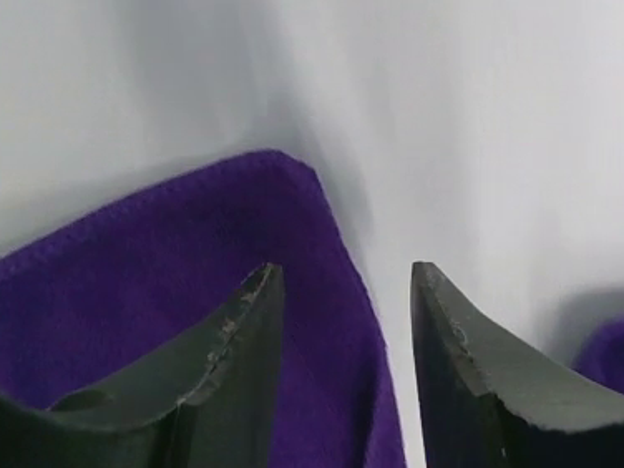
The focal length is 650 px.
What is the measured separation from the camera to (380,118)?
16.6 centimetres

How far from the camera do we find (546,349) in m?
0.187

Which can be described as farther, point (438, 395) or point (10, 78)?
point (10, 78)

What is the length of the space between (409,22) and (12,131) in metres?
0.104

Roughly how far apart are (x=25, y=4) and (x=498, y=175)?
12.6 cm

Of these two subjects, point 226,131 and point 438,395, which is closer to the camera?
point 438,395

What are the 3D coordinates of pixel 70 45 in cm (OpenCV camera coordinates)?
(-5.9, -4.6, 16.0)

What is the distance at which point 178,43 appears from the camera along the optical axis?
0.526 ft

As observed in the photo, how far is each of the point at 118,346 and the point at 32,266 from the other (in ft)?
0.099

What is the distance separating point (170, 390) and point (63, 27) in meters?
0.114

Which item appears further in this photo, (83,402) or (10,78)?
(10,78)

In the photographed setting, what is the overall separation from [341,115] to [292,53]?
20mm

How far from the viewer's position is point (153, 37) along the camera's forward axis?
0.160m

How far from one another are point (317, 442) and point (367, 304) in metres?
0.045

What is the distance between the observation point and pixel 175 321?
0.176m

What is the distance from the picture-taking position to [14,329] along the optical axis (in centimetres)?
17.3

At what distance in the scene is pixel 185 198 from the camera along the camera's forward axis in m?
0.167

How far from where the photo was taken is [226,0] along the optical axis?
0.157 metres

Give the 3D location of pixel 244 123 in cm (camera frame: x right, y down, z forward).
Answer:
(-1.7, -2.8, 16.6)

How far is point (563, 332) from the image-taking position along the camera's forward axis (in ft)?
0.608

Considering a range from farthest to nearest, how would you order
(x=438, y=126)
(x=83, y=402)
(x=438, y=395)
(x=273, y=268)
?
(x=438, y=126)
(x=273, y=268)
(x=438, y=395)
(x=83, y=402)

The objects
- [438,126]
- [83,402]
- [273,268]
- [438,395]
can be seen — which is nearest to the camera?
[83,402]

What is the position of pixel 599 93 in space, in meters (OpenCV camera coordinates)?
(0.076, -0.037, 0.164)
